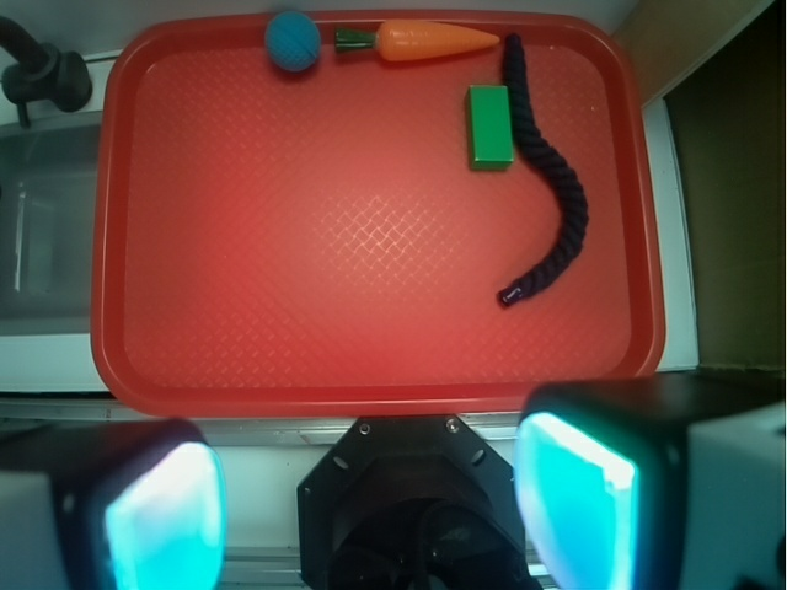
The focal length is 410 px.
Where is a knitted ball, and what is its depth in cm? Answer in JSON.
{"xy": [294, 42], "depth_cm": 27.9}
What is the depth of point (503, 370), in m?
0.290
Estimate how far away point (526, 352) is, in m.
0.291
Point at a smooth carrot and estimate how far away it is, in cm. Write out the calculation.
Location: (437, 42)
Endpoints: (336, 40), (498, 40)
Apparent size = 498 - 336 = 162 px
Real size ≈ 12.3 cm
Distance = focal length · real size / apparent size = 410 · 12.3 / 162 = 31.1 cm
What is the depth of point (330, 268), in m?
0.295
